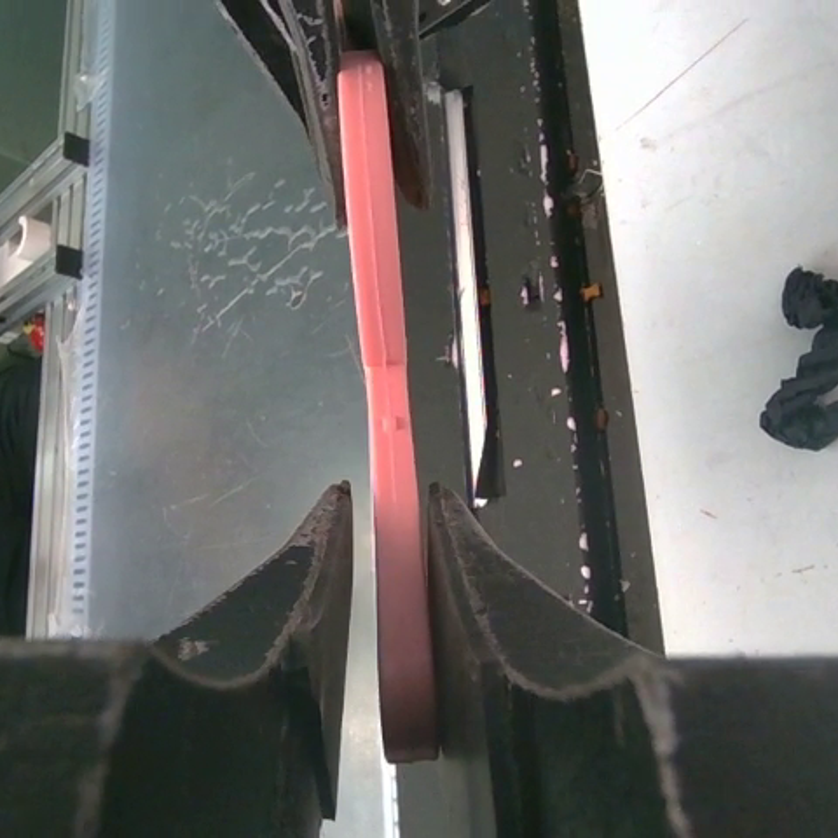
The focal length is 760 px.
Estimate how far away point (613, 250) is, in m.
0.346
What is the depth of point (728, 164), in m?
0.315
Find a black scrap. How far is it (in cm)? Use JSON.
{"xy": [805, 423], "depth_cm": 26.9}
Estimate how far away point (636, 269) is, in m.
0.337
